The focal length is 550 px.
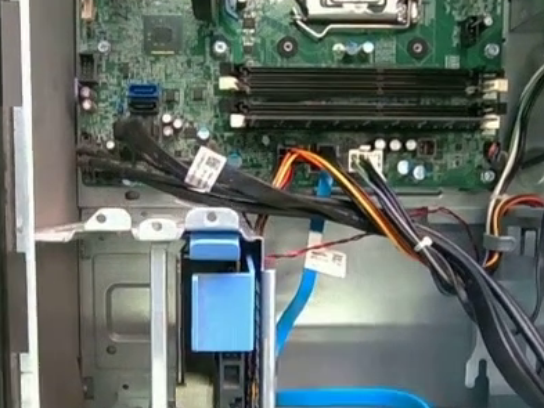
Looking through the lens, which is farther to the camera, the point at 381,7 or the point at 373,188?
the point at 381,7

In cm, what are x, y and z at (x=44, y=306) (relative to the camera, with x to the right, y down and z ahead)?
(-11.0, 5.0, 25.4)

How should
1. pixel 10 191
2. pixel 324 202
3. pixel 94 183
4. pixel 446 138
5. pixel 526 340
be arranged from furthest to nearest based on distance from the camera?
1. pixel 446 138
2. pixel 94 183
3. pixel 324 202
4. pixel 526 340
5. pixel 10 191

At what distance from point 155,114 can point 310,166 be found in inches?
3.64

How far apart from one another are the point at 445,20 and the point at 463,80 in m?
0.037

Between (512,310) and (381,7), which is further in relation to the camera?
(381,7)

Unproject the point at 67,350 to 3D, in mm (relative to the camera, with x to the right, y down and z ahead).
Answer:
(-111, 79, 284)

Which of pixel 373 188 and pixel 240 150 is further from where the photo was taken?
pixel 240 150

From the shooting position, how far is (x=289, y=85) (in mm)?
314

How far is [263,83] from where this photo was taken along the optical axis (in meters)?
0.311

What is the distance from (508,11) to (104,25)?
0.237 metres

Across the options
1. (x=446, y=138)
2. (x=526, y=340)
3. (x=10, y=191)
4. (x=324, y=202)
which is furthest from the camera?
(x=446, y=138)

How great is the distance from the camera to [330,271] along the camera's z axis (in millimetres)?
286

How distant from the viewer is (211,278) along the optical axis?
179 mm

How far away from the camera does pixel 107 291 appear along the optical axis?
0.325m

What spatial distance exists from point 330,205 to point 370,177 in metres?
0.031

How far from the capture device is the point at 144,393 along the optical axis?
0.327 m

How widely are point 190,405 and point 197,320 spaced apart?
0.105 ft

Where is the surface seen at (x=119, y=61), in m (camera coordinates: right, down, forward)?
(-0.087, -0.081, 0.311)

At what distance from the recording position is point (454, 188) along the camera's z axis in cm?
34.3

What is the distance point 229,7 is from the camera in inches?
12.01

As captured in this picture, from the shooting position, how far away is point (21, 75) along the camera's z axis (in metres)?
0.162
